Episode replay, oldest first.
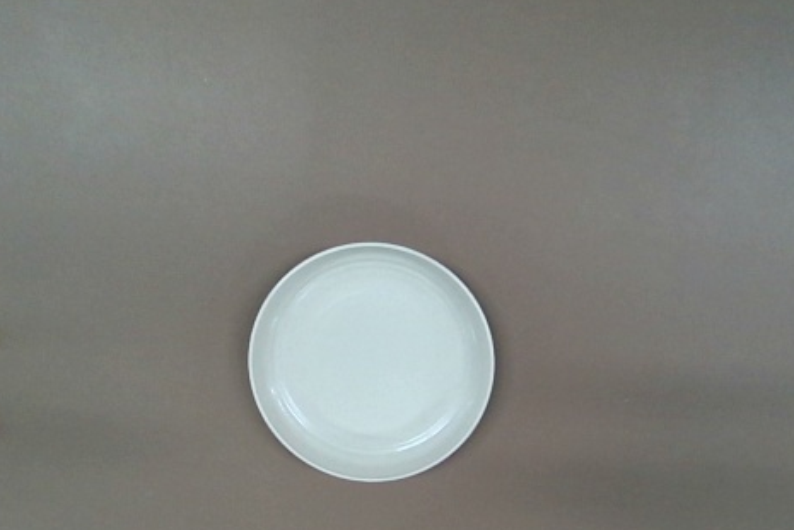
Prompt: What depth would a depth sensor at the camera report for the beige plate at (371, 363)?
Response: The depth is 55.6 centimetres.

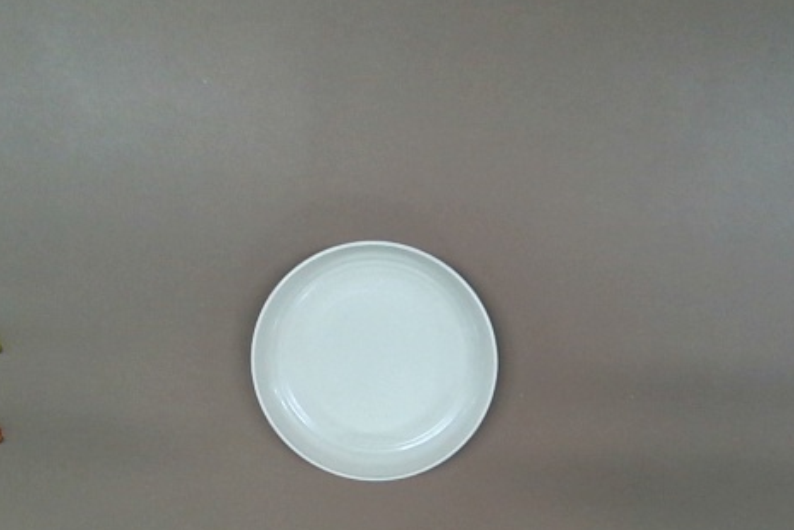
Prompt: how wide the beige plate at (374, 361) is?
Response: roughly 20.0 centimetres

